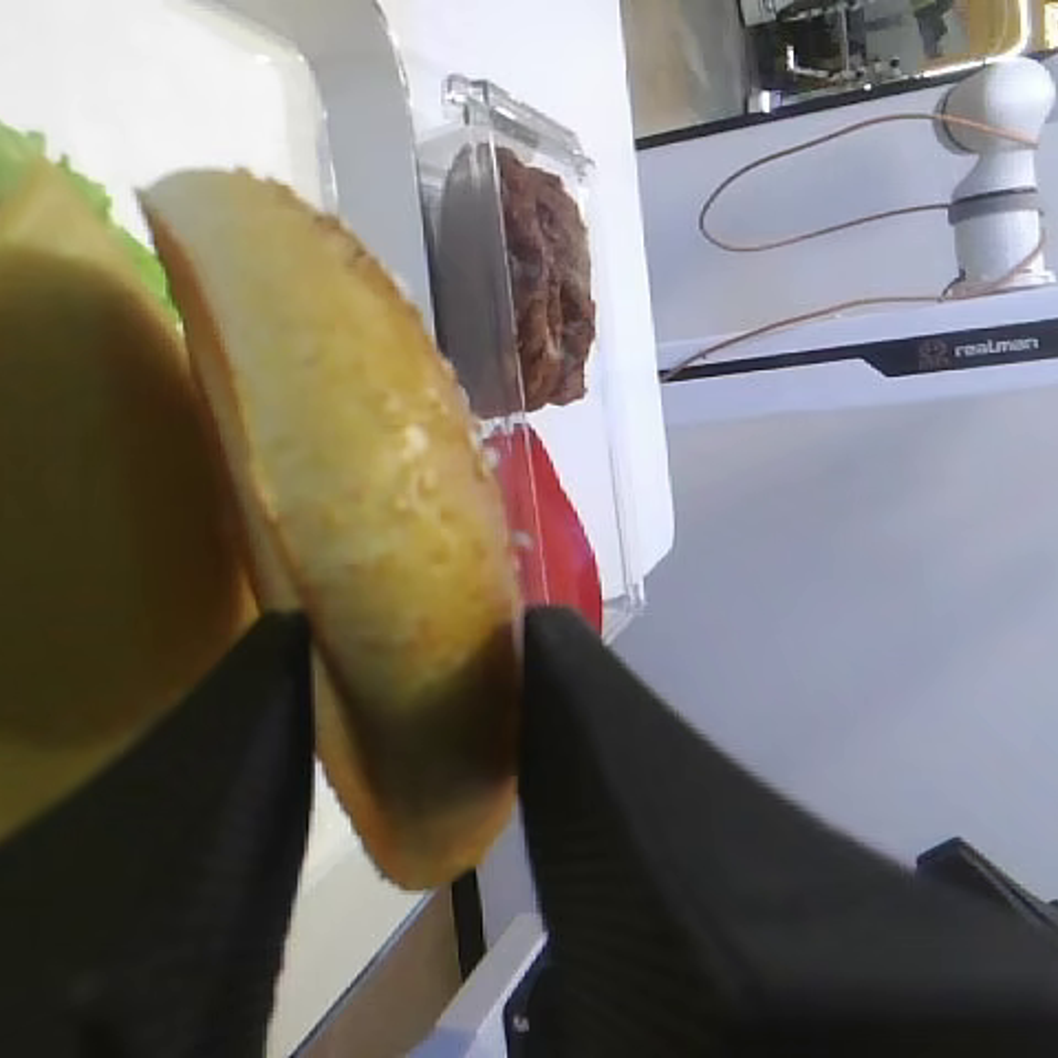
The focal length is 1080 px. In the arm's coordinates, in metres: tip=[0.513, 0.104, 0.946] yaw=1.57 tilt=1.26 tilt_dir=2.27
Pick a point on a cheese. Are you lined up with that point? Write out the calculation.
Cheese: at (12, 508)
Spot straight below the gripper: (418, 726)
Error right in the picture ~ -0.015 m
Error up in the picture ~ 0.027 m
Picture right, in the arm's axes = (cos(yaw), sin(yaw)) = (cos(1.57), sin(1.57)) = (0.001, 1.000)
Picture up, in the arm's axes = (-sin(yaw), cos(yaw)) = (-1.000, 0.001)
Move = error right * picture right + error up * picture up = -0.015 * (0.001, 1.000) + 0.027 * (-1.000, 0.001) = (-0.027, -0.015) m
Goal = tip + move = (0.513, 0.104) + (-0.027, -0.015) = (0.486, 0.089) m
Length of the move = sqrt((-0.027)**2 + (-0.015)**2) = 0.031 m
Lined up (within 0.02 m)? 0.031 >= 0.02, so no
